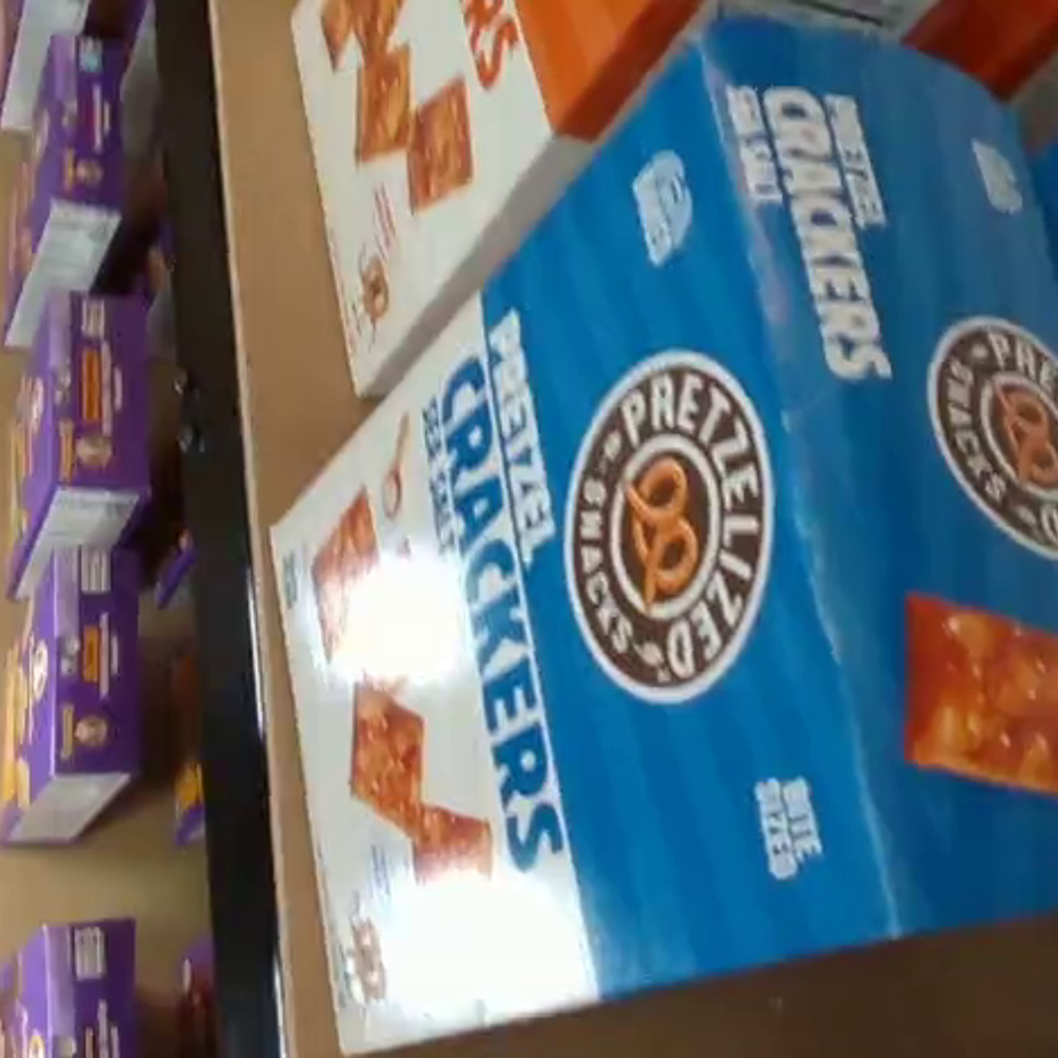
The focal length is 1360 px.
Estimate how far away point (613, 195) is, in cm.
23.5
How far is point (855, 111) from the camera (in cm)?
22.1
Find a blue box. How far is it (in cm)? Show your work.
Position in the image: (722, 600)
Edge pixels: (625, 123), (790, 957)
Apparent size = sqrt((790 - 625)**2 + (957 - 123)**2) = 850 px
Actual size ~ 13.8 cm
Depth = focal length * actual size / apparent size = 1360 * 13.8 / 850 = 22.1 cm
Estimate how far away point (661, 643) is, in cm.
21.9
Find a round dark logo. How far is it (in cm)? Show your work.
Position in the image: (670, 491)
Edge pixels: (669, 353), (669, 699)
Apparent size = 699 - 353 = 346 px
Actual size ~ 5.6 cm
Depth = focal length * actual size / apparent size = 1360 * 5.6 / 346 = 22.0 cm
